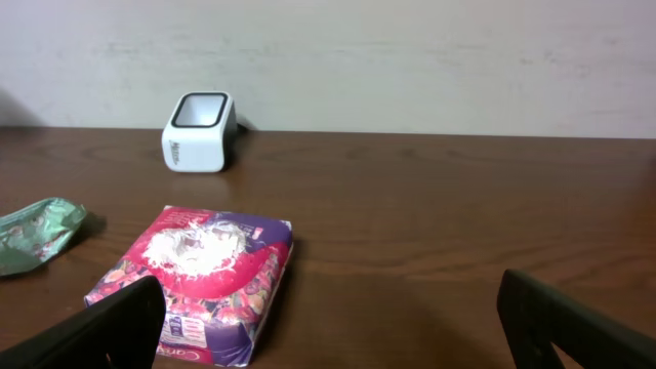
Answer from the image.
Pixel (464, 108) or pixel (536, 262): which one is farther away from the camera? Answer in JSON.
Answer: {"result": "pixel (464, 108)"}
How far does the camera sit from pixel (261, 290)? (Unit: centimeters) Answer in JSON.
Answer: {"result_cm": 23.9}
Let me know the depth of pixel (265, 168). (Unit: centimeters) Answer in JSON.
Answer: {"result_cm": 50.0}
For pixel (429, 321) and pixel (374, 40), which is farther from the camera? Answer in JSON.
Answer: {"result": "pixel (374, 40)"}
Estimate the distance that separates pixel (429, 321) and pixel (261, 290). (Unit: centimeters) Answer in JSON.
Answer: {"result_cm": 14.2}
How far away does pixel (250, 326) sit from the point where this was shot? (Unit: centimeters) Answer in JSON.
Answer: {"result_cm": 22.0}
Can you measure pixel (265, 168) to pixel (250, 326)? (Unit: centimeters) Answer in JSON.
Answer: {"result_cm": 30.5}
